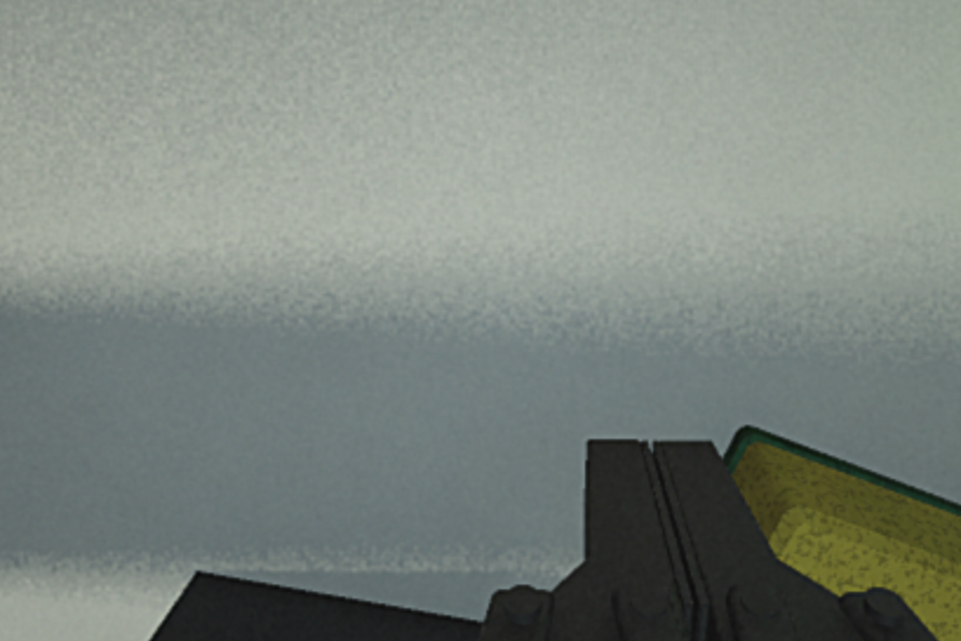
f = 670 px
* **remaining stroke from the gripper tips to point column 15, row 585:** 0.019 m.
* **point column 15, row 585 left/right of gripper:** Left.
